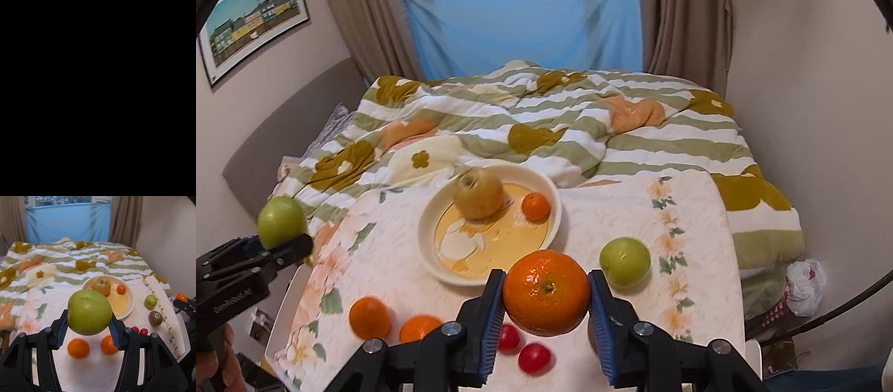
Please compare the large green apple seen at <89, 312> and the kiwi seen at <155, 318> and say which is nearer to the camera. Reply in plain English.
The nearer to the camera, of the large green apple seen at <89, 312> and the kiwi seen at <155, 318>, is the large green apple.
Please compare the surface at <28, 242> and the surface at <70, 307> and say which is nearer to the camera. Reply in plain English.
The nearer to the camera, of the surface at <28, 242> and the surface at <70, 307>, is the surface at <70, 307>.
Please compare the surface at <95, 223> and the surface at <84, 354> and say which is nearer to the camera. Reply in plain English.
The nearer to the camera, of the surface at <95, 223> and the surface at <84, 354>, is the surface at <84, 354>.
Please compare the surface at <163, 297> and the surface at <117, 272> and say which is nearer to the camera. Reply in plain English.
The nearer to the camera, of the surface at <163, 297> and the surface at <117, 272>, is the surface at <163, 297>.
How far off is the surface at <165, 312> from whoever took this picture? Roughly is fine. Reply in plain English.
The camera's distance to the surface at <165, 312> comes out to 34 centimeters.
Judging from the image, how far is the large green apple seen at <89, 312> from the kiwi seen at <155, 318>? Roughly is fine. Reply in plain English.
The segment joining the large green apple seen at <89, 312> and the kiwi seen at <155, 318> has a length of 30 centimeters.
